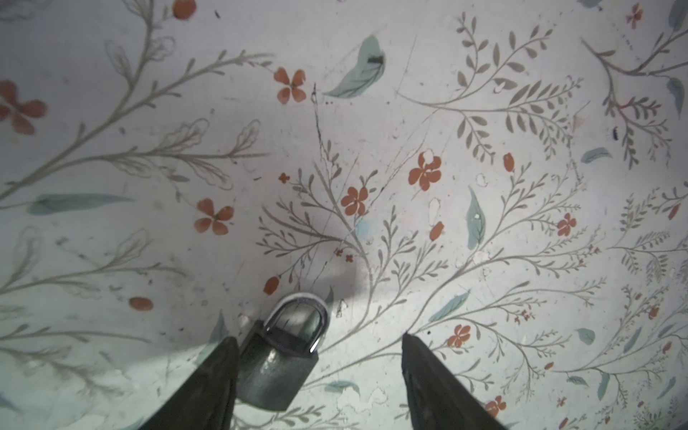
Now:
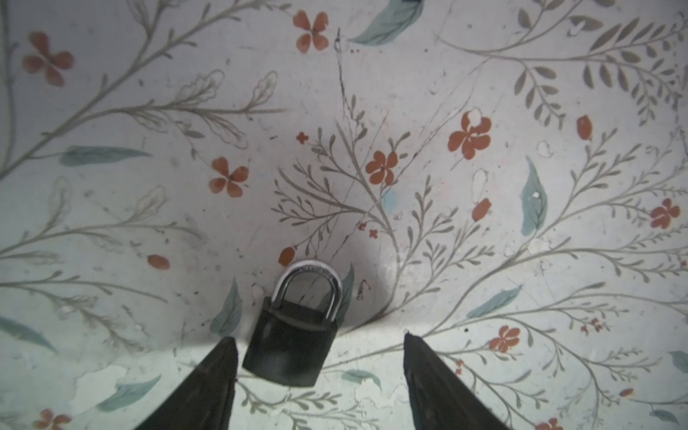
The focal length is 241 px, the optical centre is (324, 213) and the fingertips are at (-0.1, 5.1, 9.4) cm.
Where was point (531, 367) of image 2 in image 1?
[480, 356]
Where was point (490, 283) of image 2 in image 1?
[445, 291]
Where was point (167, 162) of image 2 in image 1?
[151, 205]
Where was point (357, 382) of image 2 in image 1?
[338, 392]
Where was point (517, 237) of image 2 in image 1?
[464, 251]
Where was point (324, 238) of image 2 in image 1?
[306, 265]
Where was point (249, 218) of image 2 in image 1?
[235, 253]
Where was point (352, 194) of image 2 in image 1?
[329, 225]
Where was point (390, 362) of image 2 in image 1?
[367, 369]
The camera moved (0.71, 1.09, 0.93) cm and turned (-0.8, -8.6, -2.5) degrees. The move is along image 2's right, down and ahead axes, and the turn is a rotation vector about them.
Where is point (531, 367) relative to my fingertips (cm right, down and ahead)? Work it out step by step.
Match in image 1: (480, 356)
Lens distortion: small
With the camera's turn undone = (480, 356) rotated by (0.8, 8.6, 2.5) degrees = (528, 376)
Disparity in y = 376 - 367 = 9 px, too small to triangulate
Estimated depth: about 12.5 cm
Right of the camera: about 10.9 cm
Down from the camera: about 7.5 cm
From the fingertips = (right, down, depth) - fingertips = (10.9, 7.5, 12.5) - (-0.1, 5.1, 9.4) = (11.0, 2.4, 3.1) cm
Would the fingertips close on that exact spot? no
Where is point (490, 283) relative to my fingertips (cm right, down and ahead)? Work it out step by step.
Match in image 1: (445, 291)
Lens distortion: small, but non-square pixels can throw off triangulation
Estimated depth: about 11.0 cm
Right of the camera: about 7.7 cm
Down from the camera: about 3.1 cm
From the fingertips = (right, down, depth) - fingertips = (7.7, 3.1, 11.0) - (-0.1, 5.1, 9.4) = (7.8, -2.0, 1.6) cm
Would the fingertips close on that exact spot? no
